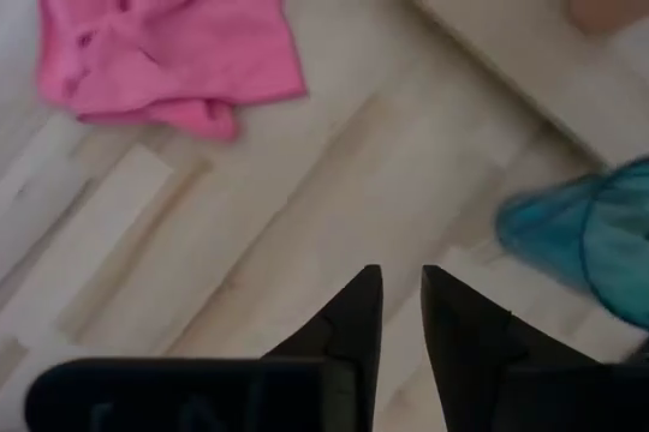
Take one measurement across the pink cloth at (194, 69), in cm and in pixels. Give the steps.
Physical span: about 21.0 cm
Edge pixels: (39, 69), (299, 69)
Span in pixels = 299 - 39 = 260 px
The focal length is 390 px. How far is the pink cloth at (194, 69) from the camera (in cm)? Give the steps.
Distance from the camera = focal length * physical span / span in pixels = 390 * 21.0 / 260 = 31.5 cm
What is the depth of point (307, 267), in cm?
34.6
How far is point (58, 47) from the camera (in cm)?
31.1
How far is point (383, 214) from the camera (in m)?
0.347
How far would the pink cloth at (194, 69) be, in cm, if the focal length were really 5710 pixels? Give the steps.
Distance from the camera = focal length * physical span / span in pixels = 5710 * 21.0 / 260 = 461.2 cm
